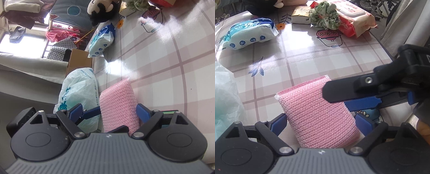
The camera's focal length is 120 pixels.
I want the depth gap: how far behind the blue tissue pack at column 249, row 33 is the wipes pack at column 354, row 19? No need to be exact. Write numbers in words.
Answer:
Six centimetres.
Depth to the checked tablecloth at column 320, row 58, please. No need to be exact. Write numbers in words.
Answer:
Twenty-five centimetres.
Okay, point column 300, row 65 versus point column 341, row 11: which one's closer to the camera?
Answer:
Point column 300, row 65.
